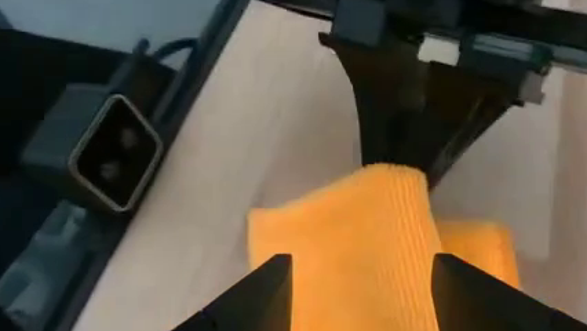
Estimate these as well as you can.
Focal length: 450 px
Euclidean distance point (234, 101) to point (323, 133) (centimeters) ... 6
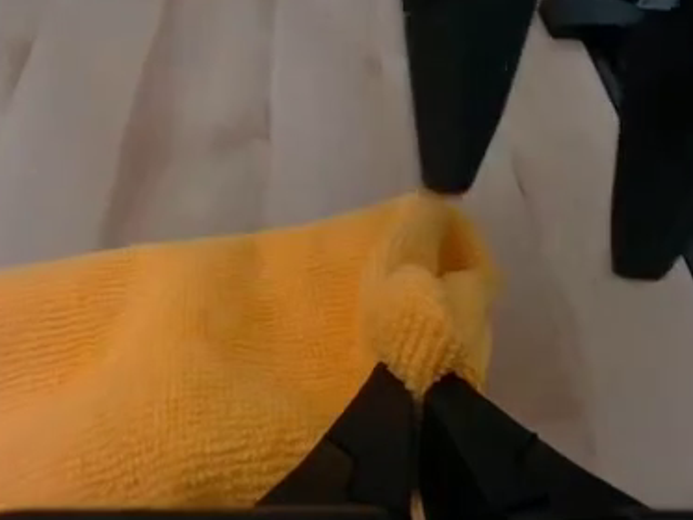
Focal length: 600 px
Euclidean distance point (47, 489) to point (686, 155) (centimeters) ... 14
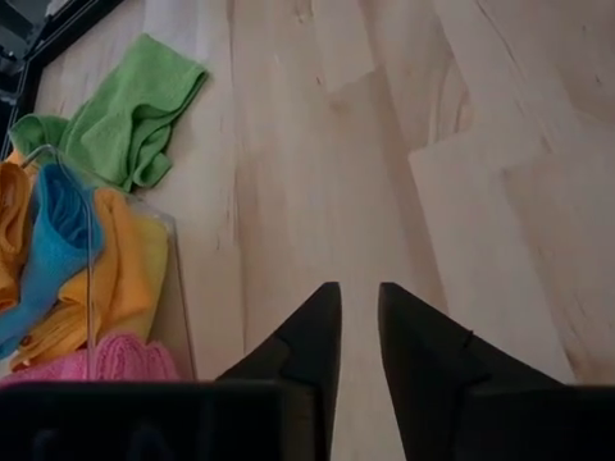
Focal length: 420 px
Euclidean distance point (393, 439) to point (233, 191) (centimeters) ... 21
